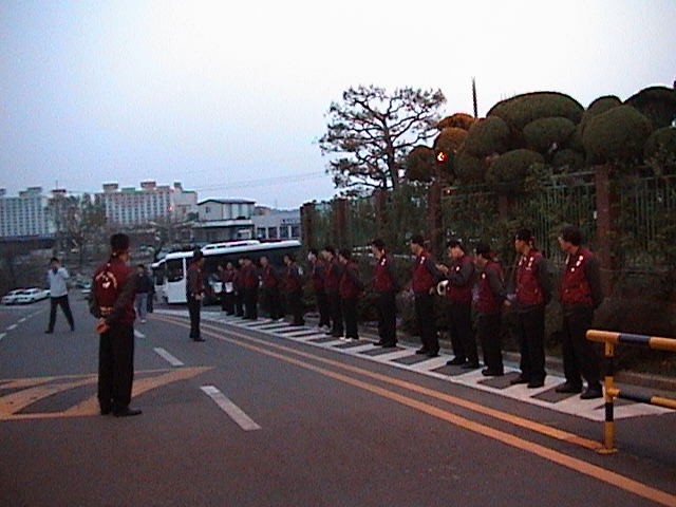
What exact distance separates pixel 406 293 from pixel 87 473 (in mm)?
11863

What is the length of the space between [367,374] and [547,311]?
9.41ft

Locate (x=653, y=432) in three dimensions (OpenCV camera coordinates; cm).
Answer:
(282, 160, 853)

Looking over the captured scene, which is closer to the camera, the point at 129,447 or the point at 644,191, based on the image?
the point at 129,447

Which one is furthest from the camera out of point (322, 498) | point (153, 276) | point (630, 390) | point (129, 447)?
point (153, 276)

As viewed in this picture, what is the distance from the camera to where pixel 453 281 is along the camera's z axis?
44.2ft

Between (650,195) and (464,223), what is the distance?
18.8 feet

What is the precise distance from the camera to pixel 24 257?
182 feet

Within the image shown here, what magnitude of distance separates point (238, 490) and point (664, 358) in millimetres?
6809

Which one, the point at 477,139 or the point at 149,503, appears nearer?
the point at 149,503

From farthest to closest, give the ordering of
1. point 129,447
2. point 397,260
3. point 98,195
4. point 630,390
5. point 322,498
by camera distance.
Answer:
point 98,195 → point 397,260 → point 630,390 → point 129,447 → point 322,498

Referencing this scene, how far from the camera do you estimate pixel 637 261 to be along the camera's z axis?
1367 centimetres

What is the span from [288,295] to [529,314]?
39.0 feet

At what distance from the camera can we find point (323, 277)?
20391 mm

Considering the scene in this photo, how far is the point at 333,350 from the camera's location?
16812 mm

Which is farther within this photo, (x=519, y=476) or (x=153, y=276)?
(x=153, y=276)

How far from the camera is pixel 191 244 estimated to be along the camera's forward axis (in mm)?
59281

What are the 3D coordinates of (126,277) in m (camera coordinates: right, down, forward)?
(-2.30, 0.26, 10.36)

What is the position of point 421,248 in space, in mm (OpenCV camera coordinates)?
(1335, -76, 15156)

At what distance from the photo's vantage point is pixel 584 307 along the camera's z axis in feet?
34.0

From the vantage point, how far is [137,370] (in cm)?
1435

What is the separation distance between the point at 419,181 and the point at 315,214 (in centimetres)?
496

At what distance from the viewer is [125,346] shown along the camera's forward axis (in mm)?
10281
